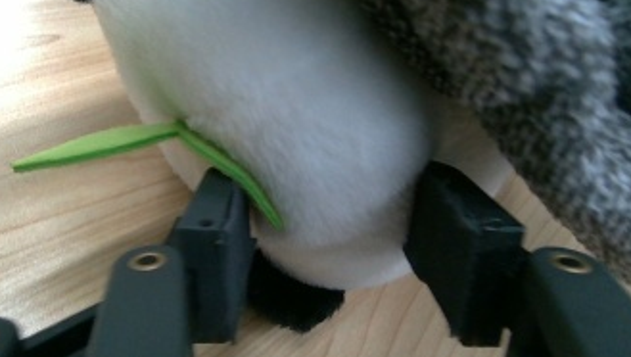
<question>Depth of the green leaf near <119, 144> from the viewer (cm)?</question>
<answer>8.7 centimetres.</answer>
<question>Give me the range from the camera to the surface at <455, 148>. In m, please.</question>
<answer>0.096 metres.</answer>
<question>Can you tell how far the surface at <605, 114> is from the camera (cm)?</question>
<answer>6.4 centimetres.</answer>
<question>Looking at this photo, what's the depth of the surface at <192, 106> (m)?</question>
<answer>0.086 metres.</answer>
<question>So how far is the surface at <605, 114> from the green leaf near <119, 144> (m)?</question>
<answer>0.088 metres.</answer>
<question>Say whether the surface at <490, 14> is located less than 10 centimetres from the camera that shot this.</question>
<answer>Yep.</answer>
